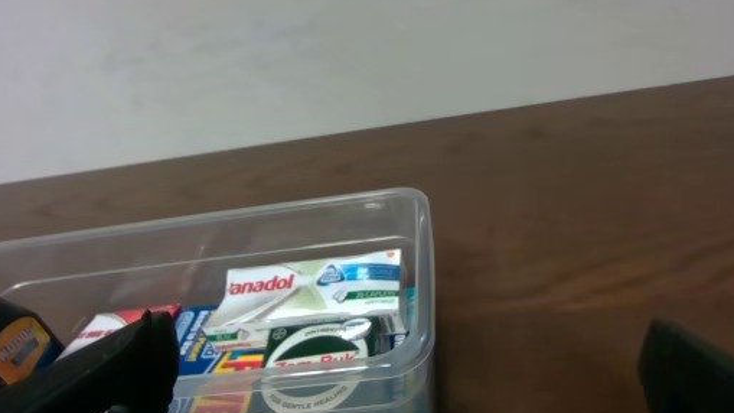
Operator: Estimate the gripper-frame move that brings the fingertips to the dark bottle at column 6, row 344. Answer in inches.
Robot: 10.7 inches to the left; 6.2 inches down; 6.5 inches forward
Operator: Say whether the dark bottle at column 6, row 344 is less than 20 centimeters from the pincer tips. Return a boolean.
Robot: false
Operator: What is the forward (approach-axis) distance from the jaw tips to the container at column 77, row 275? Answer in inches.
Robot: about 8.1 inches
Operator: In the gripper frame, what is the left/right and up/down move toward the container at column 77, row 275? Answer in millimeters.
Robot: 244 millimeters to the left; 132 millimeters down
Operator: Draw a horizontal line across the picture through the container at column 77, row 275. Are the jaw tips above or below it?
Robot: below
